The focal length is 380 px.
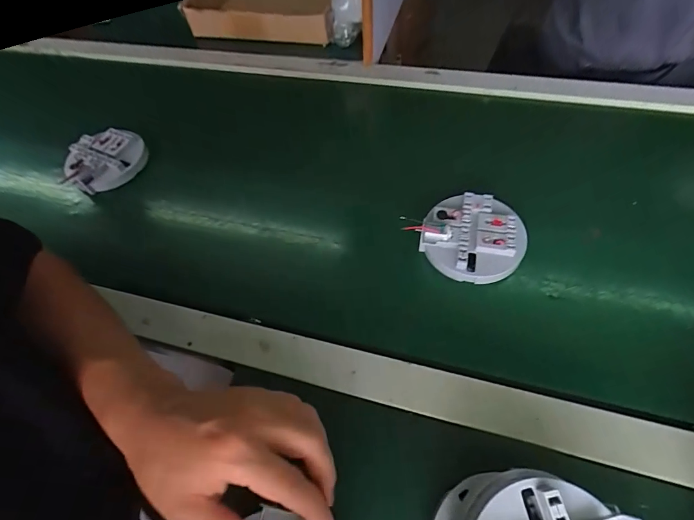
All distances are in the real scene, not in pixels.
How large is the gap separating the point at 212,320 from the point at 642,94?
61.0cm

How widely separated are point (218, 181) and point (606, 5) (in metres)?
0.789

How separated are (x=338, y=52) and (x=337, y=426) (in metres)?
0.552

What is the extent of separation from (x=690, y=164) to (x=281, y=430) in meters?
0.682

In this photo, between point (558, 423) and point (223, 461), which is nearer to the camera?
point (223, 461)

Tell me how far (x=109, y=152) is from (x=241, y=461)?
454 millimetres

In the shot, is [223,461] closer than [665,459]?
Yes

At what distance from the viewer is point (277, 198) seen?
88.9 cm

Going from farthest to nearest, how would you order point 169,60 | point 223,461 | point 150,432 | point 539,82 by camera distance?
point 169,60 > point 539,82 > point 150,432 > point 223,461

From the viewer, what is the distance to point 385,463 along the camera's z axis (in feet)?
1.066

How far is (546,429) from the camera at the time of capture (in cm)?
29.4

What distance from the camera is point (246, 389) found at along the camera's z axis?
0.301 meters

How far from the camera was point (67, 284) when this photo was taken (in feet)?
1.096

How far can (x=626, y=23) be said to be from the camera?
1.863 feet

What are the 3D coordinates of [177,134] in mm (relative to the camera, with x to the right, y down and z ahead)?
(-349, -259, 775)

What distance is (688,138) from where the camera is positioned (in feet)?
1.725

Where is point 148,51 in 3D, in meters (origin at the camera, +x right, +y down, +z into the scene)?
(-0.338, -0.354, 0.641)

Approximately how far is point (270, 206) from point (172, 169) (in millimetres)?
225

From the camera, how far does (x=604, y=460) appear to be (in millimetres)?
284

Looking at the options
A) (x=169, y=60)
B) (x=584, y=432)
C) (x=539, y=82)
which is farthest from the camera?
(x=169, y=60)

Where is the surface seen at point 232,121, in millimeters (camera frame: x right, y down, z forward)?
(-221, -267, 728)

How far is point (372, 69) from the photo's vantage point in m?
0.553
